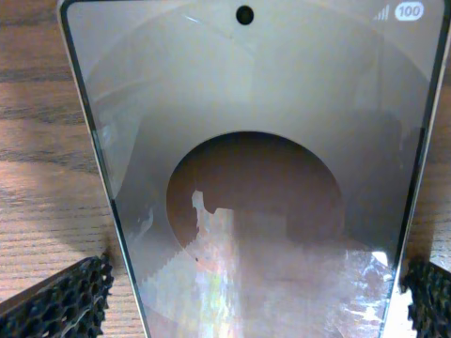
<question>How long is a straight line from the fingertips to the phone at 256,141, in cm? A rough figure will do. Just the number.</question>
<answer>5</answer>
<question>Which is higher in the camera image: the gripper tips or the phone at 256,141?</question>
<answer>the phone at 256,141</answer>
